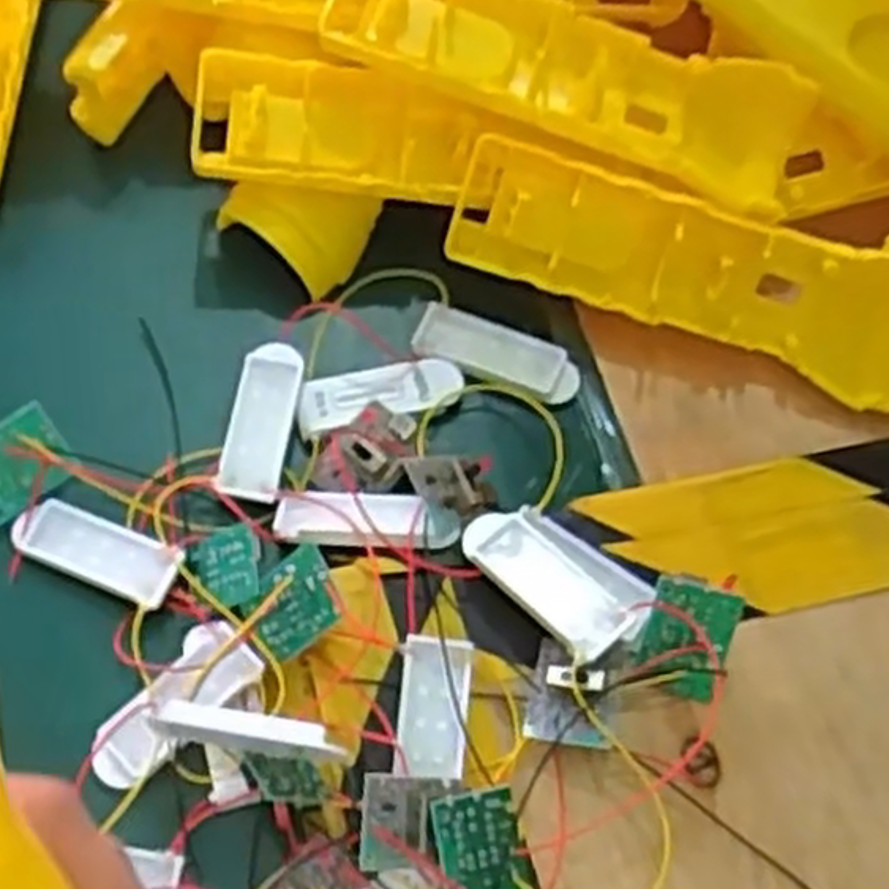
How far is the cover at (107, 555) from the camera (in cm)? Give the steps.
Opposite edges: (18, 516), (172, 586)
Physical size ≈ 5.4 cm
Apparent size = √((172 - 18)² + (586 - 516)²) = 169 px
Focal length ≈ 1230 px
Depth = focal length · physical size / apparent size = 1230 · 5.4 / 169 = 39.3 cm
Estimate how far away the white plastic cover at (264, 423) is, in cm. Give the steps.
Opposite edges: (279, 342), (242, 500)
Physical size ≈ 5.4 cm
Apparent size = √((279 - 242)² + (500 - 342)²) = 162 px
Depth = focal length · physical size / apparent size = 1230 · 5.4 / 162 = 41.0 cm
